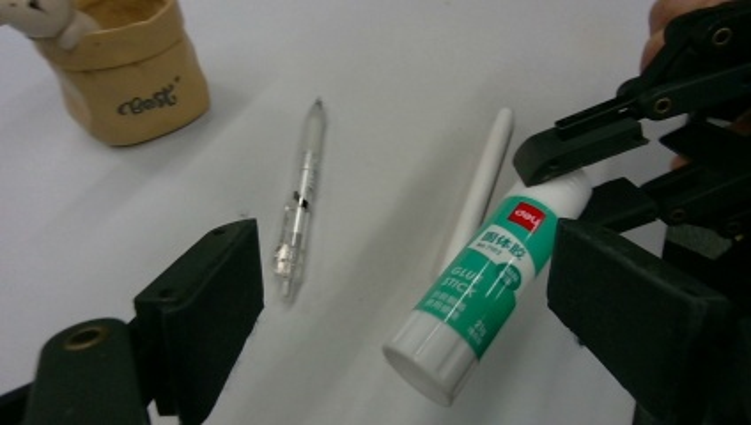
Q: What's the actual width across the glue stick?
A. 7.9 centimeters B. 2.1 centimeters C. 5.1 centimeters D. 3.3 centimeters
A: B
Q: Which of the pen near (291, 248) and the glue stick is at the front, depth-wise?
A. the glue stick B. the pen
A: A
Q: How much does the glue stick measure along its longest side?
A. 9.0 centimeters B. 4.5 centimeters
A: A
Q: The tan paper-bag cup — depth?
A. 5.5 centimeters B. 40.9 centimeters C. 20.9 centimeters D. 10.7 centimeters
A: C
